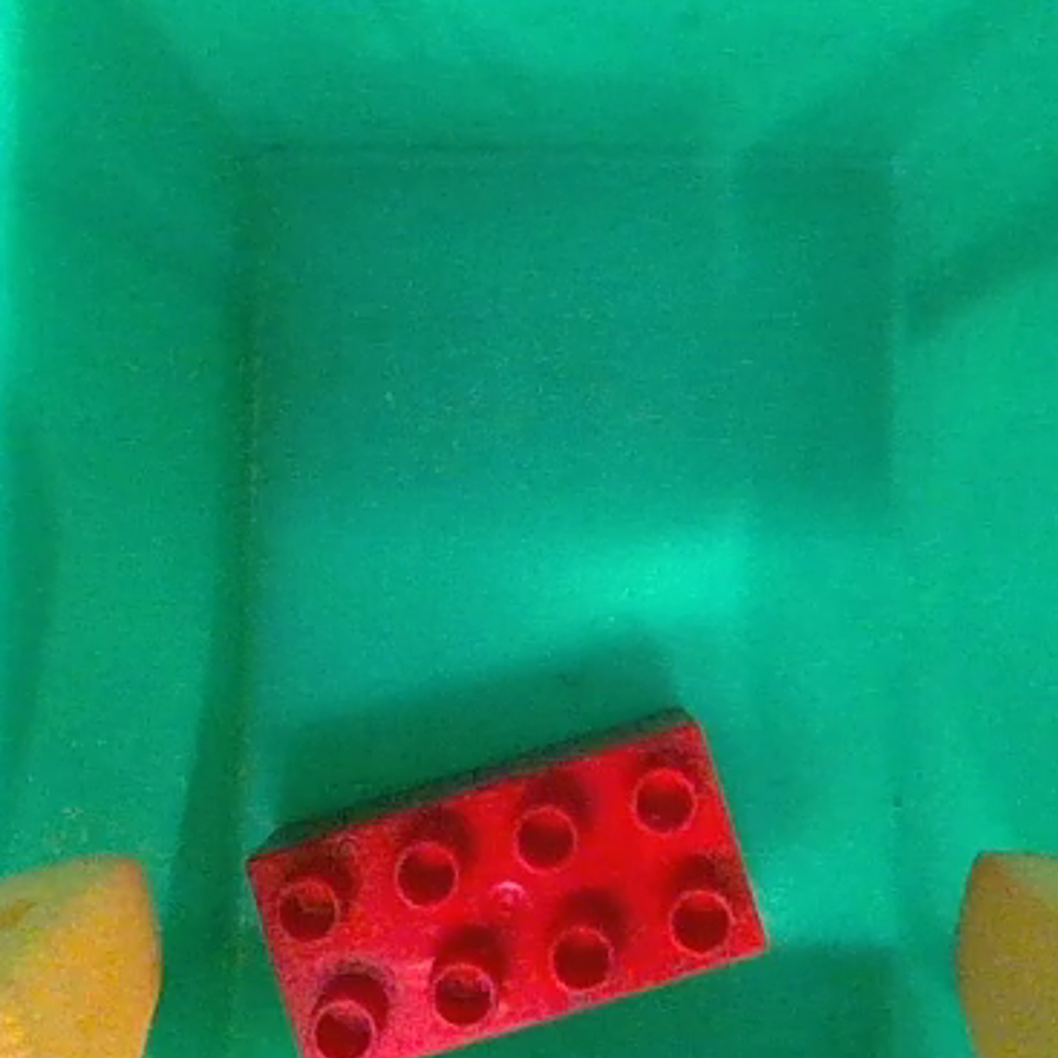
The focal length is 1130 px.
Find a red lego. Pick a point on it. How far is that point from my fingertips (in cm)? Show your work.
Where the fingertips would meet: at (554, 915), depth ≈ 9.3 cm
Red lego: at (543, 889), depth ≈ 14.9 cm
Forward = object depth - fingertip depth = 14.9 - 9.3 = 5.6 cm
Right of the fingertips ≈ -0.1 cm
Down from the fingertips ≈ 1.7 cm
Total distance = sqrt(forward^2 + right^2 + down^2) = sqrt(5.6^2 + (-0.1)^2 + 1.7^2) = 5.9 cm
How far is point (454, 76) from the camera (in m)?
0.14
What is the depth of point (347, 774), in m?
0.17
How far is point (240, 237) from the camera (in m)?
0.17
